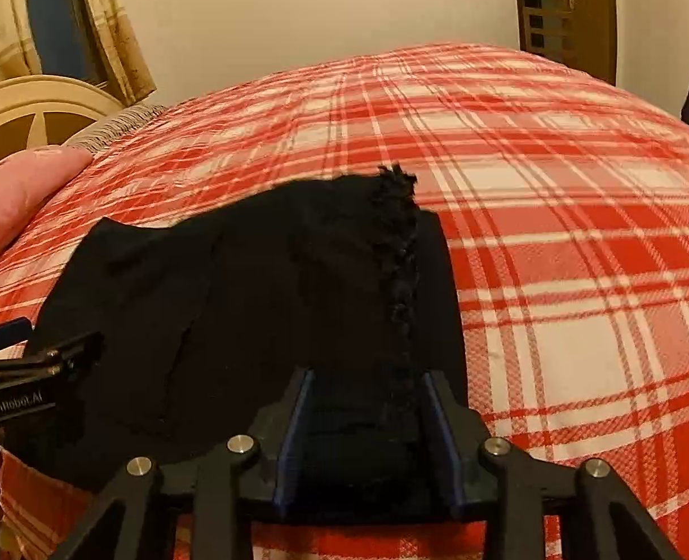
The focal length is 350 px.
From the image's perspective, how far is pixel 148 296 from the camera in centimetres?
19.3

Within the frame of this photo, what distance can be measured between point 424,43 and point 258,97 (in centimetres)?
161.8

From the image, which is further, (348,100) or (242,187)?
(348,100)

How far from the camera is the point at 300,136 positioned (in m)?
0.43

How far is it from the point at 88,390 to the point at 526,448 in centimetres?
22.3

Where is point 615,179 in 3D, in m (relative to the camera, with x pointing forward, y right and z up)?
(0.226, 0.234, 0.090)

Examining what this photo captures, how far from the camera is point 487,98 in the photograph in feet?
1.45

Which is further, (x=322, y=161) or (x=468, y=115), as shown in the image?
(x=468, y=115)

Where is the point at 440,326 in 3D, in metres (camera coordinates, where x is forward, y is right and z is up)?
(0.147, 0.042, -0.020)

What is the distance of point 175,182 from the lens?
43.0 centimetres

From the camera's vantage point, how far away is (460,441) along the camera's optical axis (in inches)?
2.96

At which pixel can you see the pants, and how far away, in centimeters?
(250, 296), 17.0 centimeters

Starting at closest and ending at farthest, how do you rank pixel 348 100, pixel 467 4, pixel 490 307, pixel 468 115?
1. pixel 490 307
2. pixel 468 115
3. pixel 348 100
4. pixel 467 4

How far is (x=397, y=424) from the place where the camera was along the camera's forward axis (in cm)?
11.2

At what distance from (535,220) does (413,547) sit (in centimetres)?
20.2

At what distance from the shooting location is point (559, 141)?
0.30 m

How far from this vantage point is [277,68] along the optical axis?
1.79 m

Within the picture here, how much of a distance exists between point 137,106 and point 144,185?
3.708 ft
